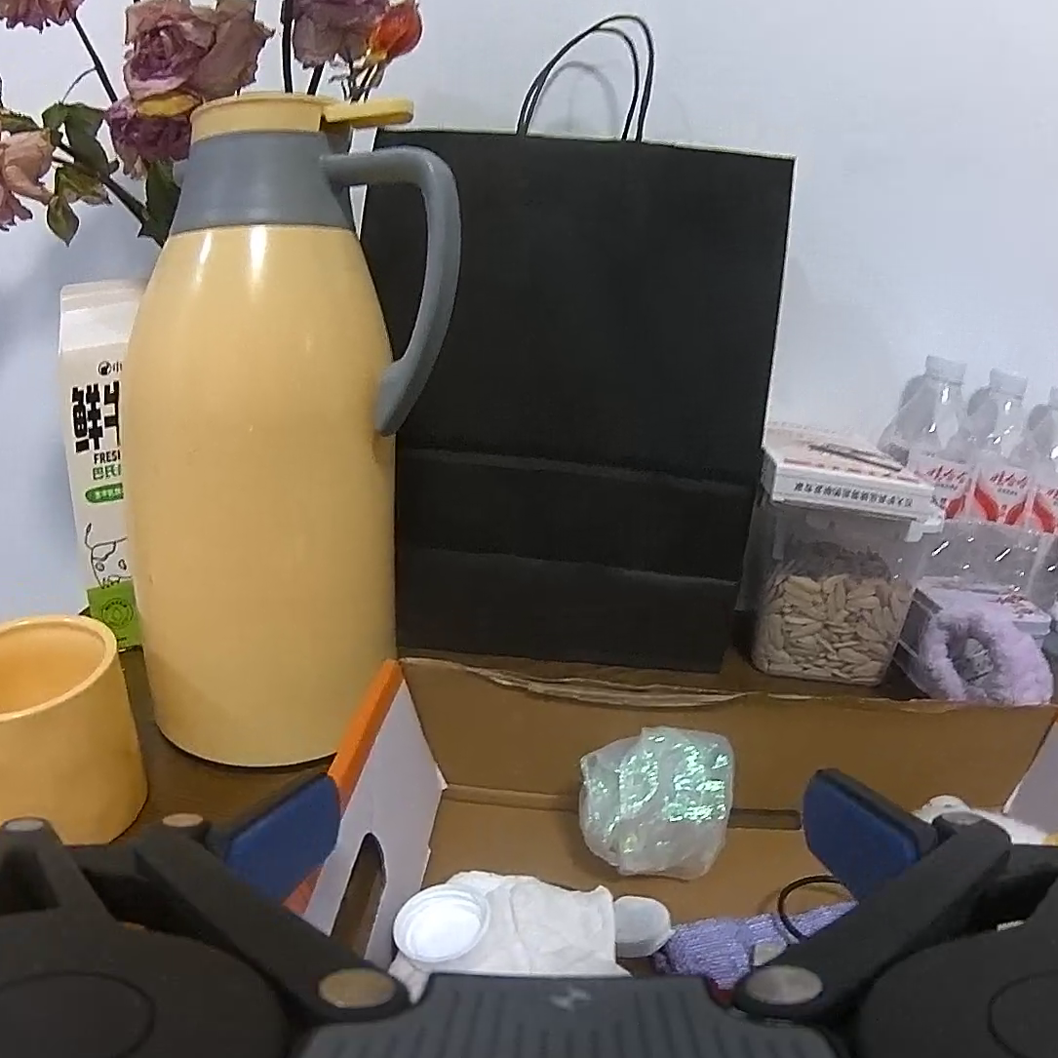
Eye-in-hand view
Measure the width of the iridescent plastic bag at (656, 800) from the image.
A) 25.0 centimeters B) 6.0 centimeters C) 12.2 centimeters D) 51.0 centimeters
B)
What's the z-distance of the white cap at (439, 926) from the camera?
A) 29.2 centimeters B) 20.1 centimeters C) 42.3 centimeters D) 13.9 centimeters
B)
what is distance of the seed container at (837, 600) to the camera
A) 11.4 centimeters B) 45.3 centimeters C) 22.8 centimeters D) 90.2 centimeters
B)
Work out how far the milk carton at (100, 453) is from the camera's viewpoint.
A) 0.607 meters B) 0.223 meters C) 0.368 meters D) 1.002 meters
C)
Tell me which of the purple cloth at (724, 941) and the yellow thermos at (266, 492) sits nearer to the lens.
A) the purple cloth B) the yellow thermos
A)
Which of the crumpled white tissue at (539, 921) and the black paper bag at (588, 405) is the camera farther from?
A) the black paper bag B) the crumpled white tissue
A)
